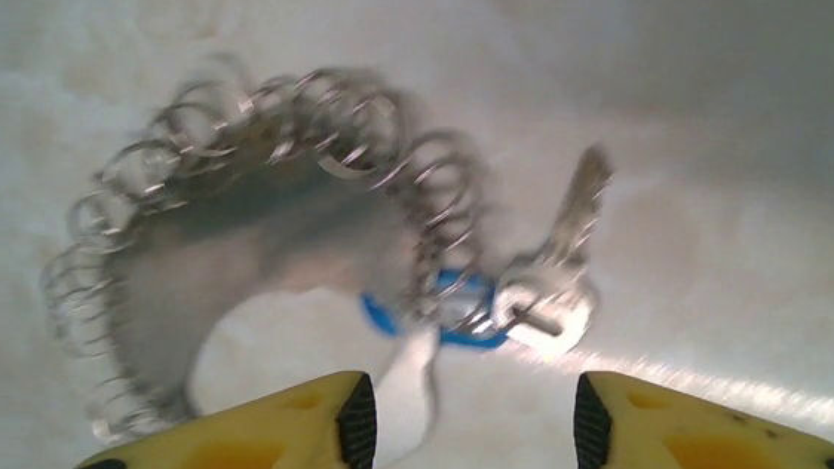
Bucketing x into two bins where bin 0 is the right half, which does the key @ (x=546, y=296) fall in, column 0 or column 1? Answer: column 0
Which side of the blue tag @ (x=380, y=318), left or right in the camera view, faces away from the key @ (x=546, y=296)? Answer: left
